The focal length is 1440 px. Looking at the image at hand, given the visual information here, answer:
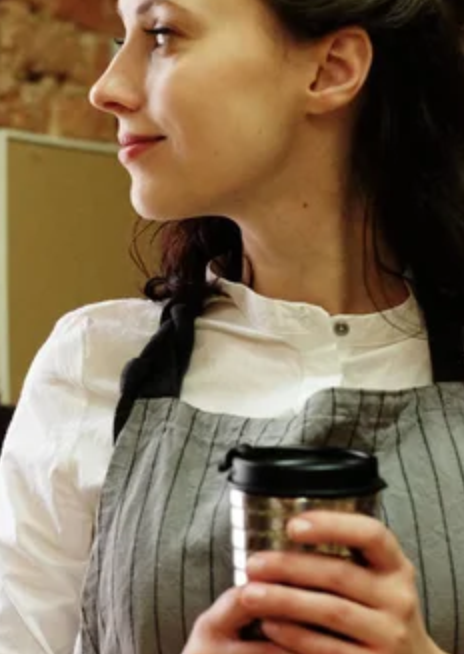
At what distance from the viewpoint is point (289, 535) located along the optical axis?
85 centimetres

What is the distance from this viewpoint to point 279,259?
116cm

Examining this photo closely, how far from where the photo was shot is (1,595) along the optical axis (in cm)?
111

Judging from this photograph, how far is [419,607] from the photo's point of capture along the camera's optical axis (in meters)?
0.96

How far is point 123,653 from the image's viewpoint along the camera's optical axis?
1060 millimetres

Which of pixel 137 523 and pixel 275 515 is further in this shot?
pixel 137 523

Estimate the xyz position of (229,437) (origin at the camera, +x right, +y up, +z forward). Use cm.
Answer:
(0, -8, 111)

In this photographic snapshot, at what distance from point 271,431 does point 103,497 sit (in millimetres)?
138

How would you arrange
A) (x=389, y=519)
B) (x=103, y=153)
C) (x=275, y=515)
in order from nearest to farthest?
(x=275, y=515)
(x=389, y=519)
(x=103, y=153)

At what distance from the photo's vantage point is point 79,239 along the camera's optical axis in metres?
2.23

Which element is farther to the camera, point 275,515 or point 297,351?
point 297,351

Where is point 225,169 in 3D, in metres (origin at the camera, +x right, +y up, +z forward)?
(-0.01, 0.12, 1.07)

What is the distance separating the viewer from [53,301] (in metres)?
2.15

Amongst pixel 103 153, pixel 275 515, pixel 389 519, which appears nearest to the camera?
pixel 275 515

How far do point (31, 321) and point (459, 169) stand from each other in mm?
1018

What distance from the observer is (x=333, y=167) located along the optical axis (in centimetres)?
116

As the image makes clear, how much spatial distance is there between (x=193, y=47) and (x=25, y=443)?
336 millimetres

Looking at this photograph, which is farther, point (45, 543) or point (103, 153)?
point (103, 153)

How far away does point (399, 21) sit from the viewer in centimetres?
113

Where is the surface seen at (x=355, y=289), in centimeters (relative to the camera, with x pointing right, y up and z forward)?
(10, 3, 118)

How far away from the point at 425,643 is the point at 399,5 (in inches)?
19.6

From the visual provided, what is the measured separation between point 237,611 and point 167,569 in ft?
0.60

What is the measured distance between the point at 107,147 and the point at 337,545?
4.97 ft
